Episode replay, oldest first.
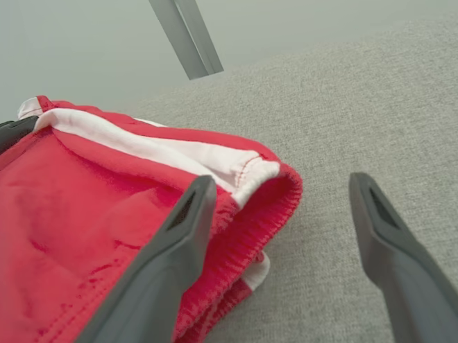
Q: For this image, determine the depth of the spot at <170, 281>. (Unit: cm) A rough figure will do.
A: 8 cm
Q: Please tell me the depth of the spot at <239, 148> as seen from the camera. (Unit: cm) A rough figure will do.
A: 14 cm
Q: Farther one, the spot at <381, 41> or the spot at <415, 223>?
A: the spot at <381, 41>
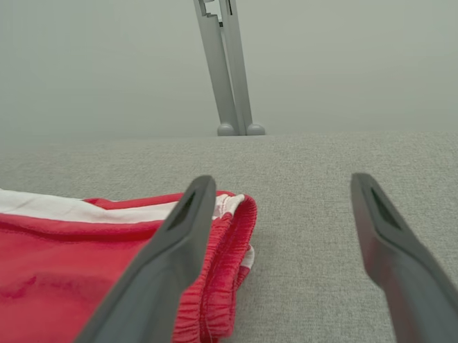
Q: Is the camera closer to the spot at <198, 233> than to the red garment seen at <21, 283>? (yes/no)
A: yes
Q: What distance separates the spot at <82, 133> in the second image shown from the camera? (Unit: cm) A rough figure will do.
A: 87 cm
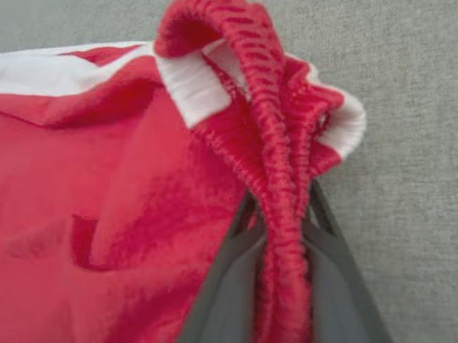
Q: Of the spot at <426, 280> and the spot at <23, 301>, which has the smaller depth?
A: the spot at <426, 280>
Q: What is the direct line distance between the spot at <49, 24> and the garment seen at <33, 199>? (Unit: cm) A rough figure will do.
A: 16 cm
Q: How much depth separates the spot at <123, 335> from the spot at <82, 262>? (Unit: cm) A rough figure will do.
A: 2 cm
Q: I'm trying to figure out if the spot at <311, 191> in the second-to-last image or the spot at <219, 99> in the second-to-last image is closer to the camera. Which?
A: the spot at <311, 191> in the second-to-last image
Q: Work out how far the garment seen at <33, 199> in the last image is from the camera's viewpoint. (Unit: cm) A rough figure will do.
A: 17 cm
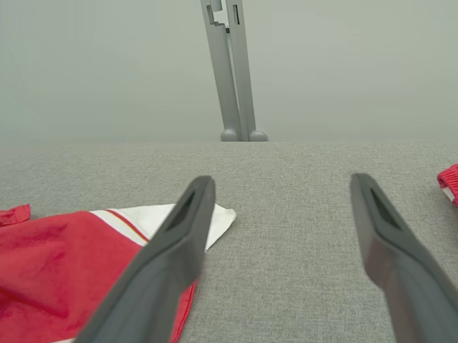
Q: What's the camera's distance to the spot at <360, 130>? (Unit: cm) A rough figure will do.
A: 69 cm
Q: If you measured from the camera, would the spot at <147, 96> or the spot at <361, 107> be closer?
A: the spot at <361, 107>
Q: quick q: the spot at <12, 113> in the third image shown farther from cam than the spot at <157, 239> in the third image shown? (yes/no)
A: yes
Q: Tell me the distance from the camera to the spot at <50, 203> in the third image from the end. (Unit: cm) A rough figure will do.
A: 31 cm
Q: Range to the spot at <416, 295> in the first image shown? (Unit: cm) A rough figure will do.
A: 6 cm
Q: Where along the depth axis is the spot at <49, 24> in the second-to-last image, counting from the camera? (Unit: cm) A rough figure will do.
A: 26 cm
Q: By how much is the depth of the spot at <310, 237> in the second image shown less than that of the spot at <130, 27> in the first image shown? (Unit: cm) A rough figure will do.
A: 35 cm
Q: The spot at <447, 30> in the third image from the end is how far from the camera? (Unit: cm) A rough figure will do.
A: 54 cm
